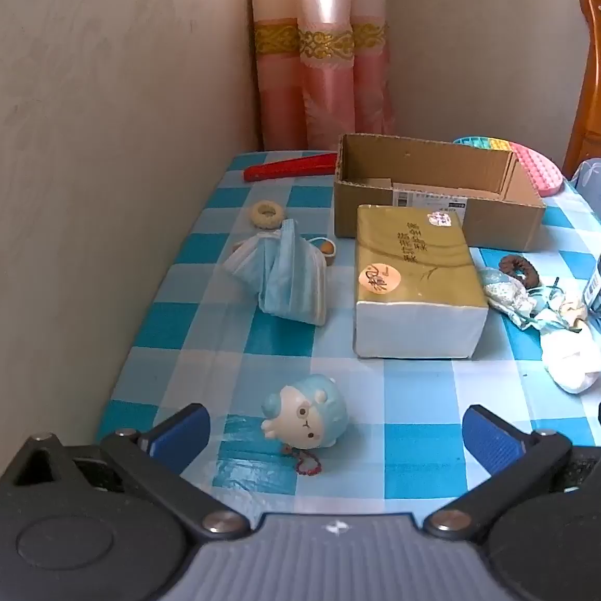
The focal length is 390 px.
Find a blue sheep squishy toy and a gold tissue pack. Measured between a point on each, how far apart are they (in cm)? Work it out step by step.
Blue sheep squishy toy: at (304, 417), depth ≈ 22.1 cm
Gold tissue pack: at (416, 278), depth ≈ 27.5 cm
Difference across the image ≈ 11.6 cm
Depth difference = 27.5 - 22.1 = 5.4 cm
Distance = sqrt(difference across the image^2 + depth difference^2) = sqrt(11.6^2 + 5.4^2) = 12.8 cm
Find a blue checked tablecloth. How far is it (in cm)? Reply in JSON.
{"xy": [392, 382], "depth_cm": 28.7}
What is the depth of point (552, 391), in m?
0.28
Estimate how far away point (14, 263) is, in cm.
16.6
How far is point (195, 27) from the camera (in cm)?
34.9
